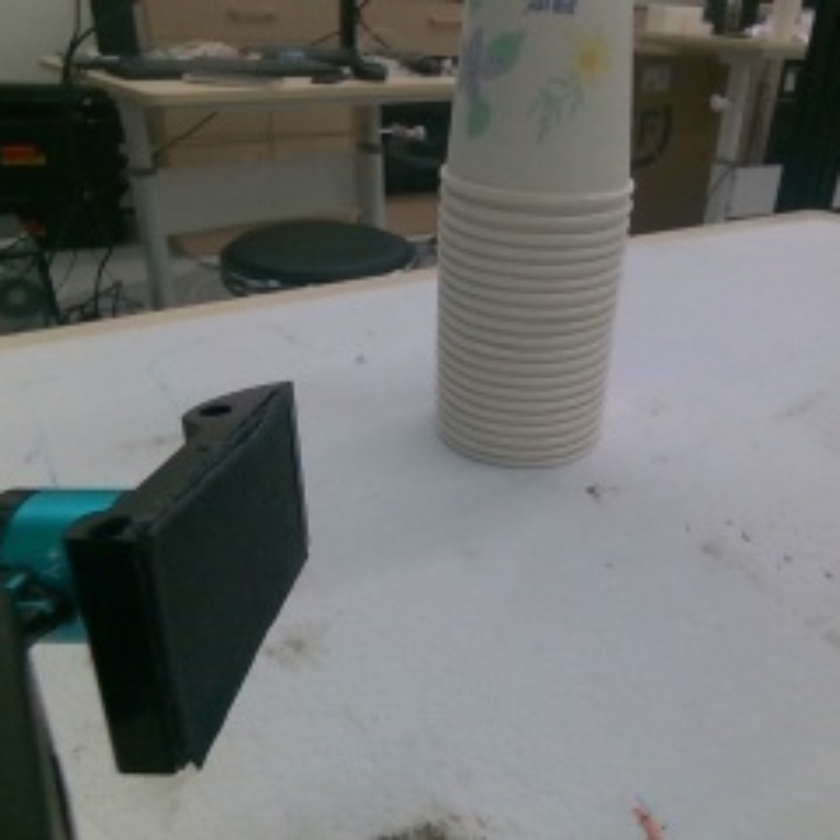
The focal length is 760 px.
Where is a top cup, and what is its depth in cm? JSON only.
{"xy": [540, 124], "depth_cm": 24.5}
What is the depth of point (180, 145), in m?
1.766
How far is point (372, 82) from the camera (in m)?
1.490
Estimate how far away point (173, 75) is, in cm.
138.3
